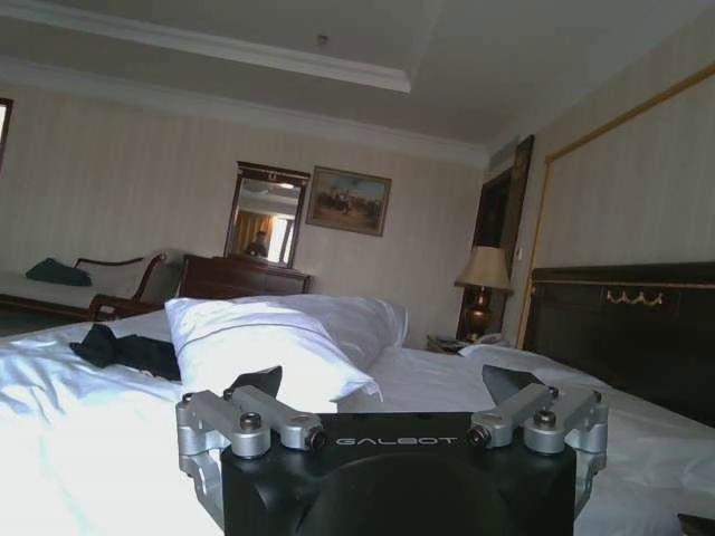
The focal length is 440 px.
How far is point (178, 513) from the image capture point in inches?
32.06

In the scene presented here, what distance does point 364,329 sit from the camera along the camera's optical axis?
6.153ft

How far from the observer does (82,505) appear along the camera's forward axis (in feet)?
2.632

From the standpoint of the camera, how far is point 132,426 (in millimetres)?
857

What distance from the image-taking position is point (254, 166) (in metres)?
4.354

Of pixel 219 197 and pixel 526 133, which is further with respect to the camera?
pixel 219 197

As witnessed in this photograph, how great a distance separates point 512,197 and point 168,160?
330.4 centimetres

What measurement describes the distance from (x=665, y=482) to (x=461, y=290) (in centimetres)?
354.6

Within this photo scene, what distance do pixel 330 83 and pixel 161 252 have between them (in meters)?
2.004

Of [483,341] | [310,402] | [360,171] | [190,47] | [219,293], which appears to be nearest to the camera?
[310,402]

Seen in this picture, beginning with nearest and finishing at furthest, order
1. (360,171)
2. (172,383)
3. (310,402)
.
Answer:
(310,402) < (172,383) < (360,171)

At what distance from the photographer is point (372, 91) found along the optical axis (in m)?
3.652

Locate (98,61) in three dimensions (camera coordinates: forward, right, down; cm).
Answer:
(399.0, -236.6, -192.0)

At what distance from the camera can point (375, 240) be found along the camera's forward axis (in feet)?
14.741

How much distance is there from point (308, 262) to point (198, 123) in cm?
179.1

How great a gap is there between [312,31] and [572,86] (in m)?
1.810

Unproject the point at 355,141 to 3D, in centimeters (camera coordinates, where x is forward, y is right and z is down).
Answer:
(448.5, -2.9, -133.7)

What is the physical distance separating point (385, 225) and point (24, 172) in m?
3.628

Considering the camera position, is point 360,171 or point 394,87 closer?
point 394,87

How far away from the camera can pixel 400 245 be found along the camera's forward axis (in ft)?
14.773

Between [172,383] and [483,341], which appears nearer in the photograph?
[172,383]

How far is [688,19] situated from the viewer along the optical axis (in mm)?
1886

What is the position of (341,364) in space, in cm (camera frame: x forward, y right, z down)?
(88.9, -3.5, 18.6)
